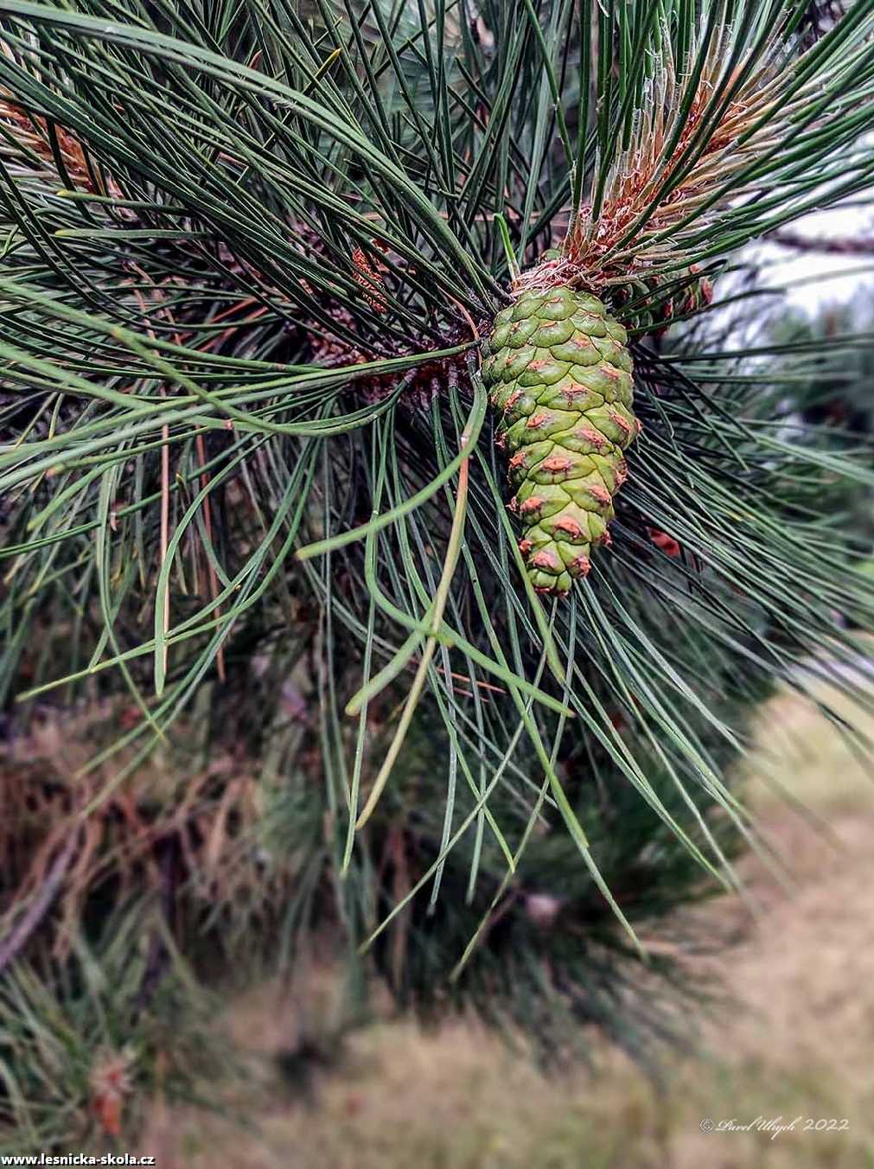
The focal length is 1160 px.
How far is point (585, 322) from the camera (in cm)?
29.2
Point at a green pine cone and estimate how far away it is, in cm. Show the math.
Location: (562, 424)
Edges: (555, 288), (567, 590)
Apparent span = √((567 − 555)² + (590 − 288)²) = 302 px
True span ≈ 7.4 cm
Distance from the camera = focal length × true span / apparent span = 1160 × 7.4 / 302 = 28.4 cm
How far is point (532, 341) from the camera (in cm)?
28.9
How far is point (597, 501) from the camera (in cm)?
27.9
